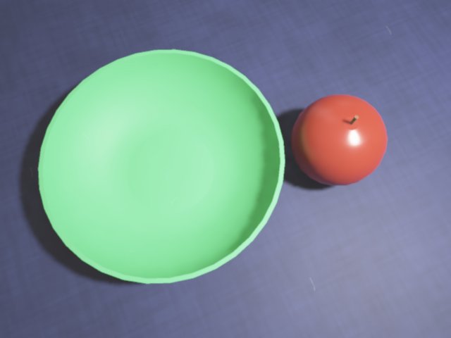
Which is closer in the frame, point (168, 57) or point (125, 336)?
point (125, 336)

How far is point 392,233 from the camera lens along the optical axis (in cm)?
28.2

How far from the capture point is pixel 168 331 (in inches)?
10.30

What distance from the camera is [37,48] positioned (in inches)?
13.13

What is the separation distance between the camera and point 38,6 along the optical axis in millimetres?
348

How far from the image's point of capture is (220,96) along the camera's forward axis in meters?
0.294

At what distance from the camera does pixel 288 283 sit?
0.271m

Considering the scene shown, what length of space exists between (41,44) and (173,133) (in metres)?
0.162

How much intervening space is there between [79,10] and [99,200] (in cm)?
20.0

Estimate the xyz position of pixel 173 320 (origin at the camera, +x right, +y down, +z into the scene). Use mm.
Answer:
(-39, 115, 264)

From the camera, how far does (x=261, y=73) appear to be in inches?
12.78

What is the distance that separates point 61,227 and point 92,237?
0.023 metres

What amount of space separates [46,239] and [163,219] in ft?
0.314

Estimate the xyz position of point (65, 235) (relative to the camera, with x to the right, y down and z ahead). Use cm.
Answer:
(-11.0, 4.6, 23.9)

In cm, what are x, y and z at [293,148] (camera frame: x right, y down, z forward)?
(5.2, -1.5, 26.8)

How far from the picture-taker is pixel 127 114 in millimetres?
300

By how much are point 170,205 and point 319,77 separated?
0.591ft

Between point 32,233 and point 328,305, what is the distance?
24.2 centimetres

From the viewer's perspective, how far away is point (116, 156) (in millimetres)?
297
